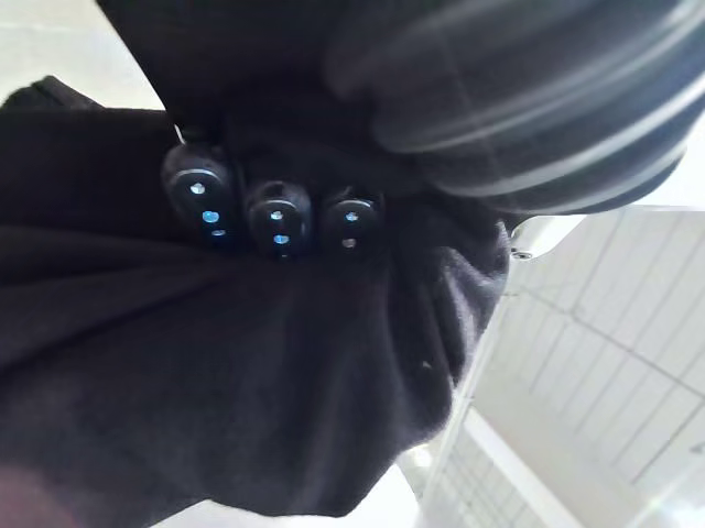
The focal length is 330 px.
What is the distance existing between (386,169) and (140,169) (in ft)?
0.209

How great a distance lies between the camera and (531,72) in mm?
45

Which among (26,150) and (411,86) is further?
(26,150)

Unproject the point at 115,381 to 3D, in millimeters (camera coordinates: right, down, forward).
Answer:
(-51, 22, 69)

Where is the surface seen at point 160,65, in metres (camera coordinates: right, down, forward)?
(-0.039, -0.040, 0.064)

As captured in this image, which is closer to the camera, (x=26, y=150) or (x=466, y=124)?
(x=466, y=124)

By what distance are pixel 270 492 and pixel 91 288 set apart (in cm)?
6.1

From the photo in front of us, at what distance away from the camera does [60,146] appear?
86 mm

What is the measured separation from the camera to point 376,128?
64 mm

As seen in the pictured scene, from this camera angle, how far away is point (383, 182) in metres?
0.079

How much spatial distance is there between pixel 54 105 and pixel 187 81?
68mm

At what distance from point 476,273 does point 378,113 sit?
4.3cm

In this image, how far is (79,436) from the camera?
2.60 inches

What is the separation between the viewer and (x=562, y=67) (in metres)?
0.044

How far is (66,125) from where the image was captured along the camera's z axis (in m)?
0.086

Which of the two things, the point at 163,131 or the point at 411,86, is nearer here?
the point at 411,86

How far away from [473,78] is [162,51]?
0.184 feet

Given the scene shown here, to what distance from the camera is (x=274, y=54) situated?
0.060 meters

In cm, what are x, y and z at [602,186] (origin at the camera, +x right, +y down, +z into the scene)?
(4.1, -1.5, 5.7)

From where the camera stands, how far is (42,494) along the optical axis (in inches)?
2.46

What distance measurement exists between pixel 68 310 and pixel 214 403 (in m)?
0.040
